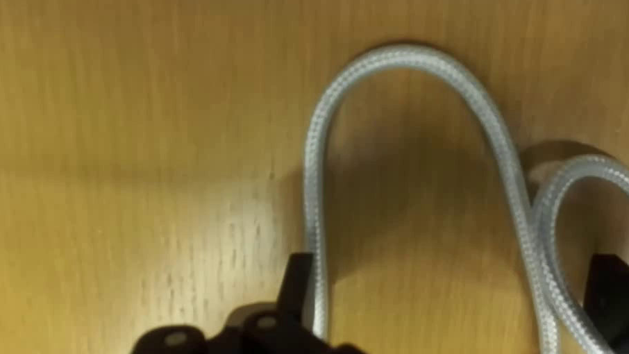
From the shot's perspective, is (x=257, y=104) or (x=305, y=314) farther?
(x=257, y=104)

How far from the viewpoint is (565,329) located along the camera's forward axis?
16.0cm

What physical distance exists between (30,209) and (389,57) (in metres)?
0.13

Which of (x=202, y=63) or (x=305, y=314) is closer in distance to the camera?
(x=305, y=314)

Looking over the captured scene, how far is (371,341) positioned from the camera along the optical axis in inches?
6.86

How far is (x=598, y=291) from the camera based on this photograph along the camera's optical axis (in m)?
0.14

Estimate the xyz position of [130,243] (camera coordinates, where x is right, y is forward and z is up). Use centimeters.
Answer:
(-6.3, 18.2, -2.4)

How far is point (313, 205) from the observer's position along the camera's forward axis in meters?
0.16

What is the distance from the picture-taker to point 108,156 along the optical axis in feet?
0.58

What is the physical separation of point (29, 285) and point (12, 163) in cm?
4.5

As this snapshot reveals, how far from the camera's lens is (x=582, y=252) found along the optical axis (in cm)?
15.5

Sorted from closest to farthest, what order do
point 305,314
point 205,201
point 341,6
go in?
1. point 305,314
2. point 341,6
3. point 205,201

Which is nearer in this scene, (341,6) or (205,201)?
(341,6)

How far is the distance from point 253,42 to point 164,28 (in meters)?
0.03

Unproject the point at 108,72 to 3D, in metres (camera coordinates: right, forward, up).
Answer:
(-0.065, 0.169, 0.033)

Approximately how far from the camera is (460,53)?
0.15 metres

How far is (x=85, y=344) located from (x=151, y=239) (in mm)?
52

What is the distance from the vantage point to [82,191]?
180 mm

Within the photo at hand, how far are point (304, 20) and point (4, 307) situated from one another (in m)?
0.15

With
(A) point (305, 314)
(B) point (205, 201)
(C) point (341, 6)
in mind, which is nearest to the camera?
(A) point (305, 314)

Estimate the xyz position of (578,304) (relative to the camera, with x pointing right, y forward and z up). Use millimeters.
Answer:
(82, 149, -39)

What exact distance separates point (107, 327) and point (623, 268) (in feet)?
0.57

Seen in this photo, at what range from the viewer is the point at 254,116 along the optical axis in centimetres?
16.5
